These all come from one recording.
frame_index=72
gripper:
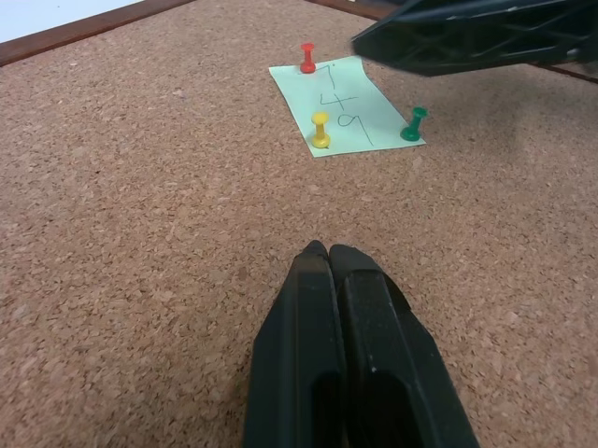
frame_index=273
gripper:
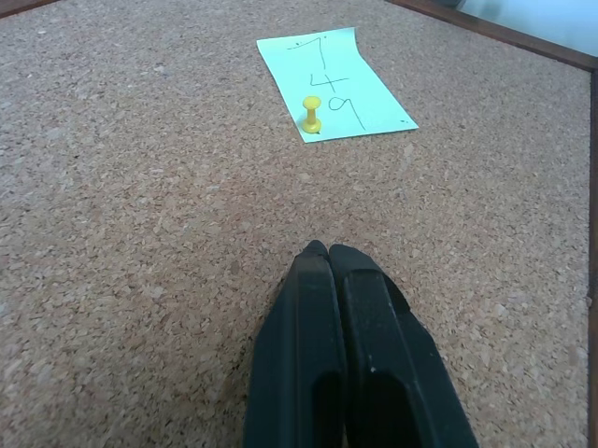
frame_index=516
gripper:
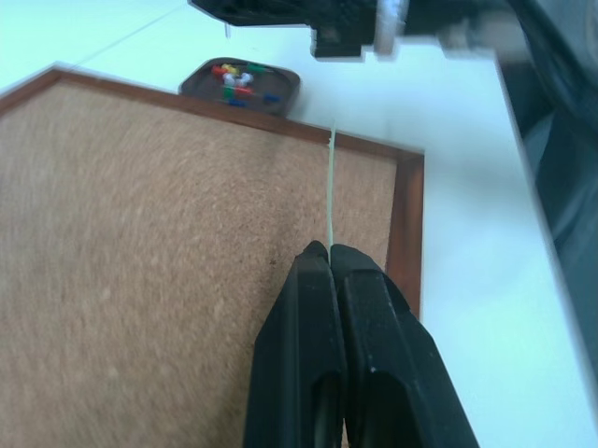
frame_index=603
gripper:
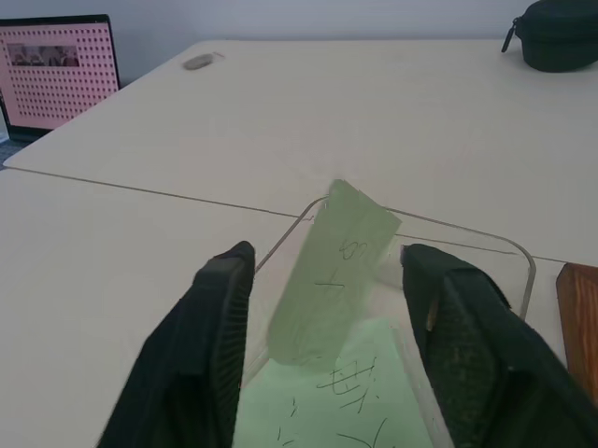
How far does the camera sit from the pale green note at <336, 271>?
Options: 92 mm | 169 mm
169 mm
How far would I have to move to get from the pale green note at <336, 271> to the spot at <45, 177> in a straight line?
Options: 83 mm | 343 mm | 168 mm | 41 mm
343 mm
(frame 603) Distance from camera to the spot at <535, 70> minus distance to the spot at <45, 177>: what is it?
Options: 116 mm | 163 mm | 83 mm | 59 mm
59 mm
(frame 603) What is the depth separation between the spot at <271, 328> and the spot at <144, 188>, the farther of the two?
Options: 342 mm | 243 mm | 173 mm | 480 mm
173 mm
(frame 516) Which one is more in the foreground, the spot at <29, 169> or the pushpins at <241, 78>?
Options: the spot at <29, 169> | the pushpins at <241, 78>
the spot at <29, 169>
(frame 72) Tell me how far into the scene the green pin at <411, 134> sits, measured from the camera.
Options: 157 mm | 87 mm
157 mm
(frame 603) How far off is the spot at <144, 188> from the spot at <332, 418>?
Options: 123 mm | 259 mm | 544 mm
259 mm
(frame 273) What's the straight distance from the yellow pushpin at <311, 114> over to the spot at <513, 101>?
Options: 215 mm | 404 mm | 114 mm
114 mm
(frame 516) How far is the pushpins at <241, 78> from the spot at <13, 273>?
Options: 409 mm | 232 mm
232 mm
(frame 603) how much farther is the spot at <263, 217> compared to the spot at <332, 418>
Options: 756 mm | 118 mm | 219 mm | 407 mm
118 mm
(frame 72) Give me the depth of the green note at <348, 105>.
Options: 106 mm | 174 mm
174 mm
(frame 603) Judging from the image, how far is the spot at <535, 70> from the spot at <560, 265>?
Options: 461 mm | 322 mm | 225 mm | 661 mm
322 mm
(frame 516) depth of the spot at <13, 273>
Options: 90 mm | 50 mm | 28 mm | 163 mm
163 mm
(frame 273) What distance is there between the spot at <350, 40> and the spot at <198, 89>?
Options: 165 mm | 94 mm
94 mm
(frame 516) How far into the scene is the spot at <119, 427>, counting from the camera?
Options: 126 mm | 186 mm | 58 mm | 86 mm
126 mm
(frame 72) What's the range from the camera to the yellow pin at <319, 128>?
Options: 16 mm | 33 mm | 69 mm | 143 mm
143 mm
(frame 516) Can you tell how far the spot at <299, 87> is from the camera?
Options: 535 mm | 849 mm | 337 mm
337 mm
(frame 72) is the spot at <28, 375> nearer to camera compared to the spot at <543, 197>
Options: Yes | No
Yes
